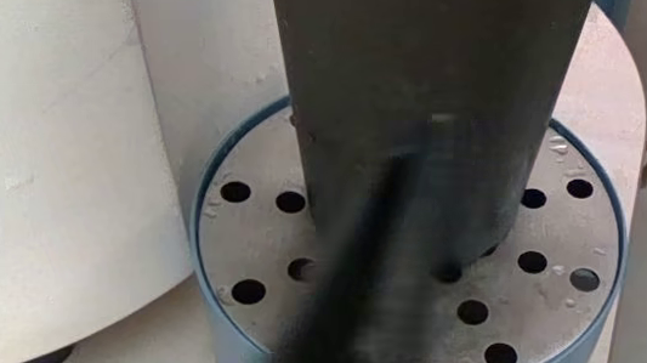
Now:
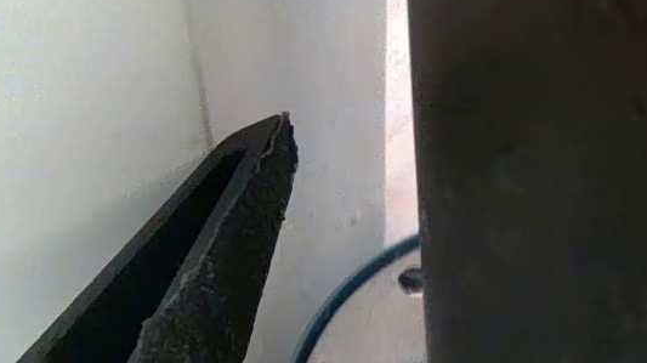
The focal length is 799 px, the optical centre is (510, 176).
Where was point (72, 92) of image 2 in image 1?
out of view
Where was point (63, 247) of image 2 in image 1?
[34, 54]
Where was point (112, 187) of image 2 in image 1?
[65, 15]
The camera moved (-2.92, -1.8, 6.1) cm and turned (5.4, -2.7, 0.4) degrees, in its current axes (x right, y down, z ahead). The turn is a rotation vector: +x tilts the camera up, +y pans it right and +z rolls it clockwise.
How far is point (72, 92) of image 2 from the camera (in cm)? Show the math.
Same point in image 1: out of view, so can't triangulate
Depth by eye ≈ 9.4 cm
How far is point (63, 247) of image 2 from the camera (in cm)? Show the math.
Same point in image 1: (34, 54)
Lens distortion: small
Without the rotation = (34, 54) rotated by (-5.4, 2.7, -0.4) degrees = (87, 135)
Disparity in y = 135 − 247 = -112 px
Pixels from centre = 135 − 176 = -41 px
Depth = (focal length × move down − pixels from centre × move ahead) / disparity = (799 × (-1.8) − (-41) × 6.1) / (-112) = (-1438.2 − (-250.1)) / (-112) = -1188.1 / (-112) = 10.6 cm
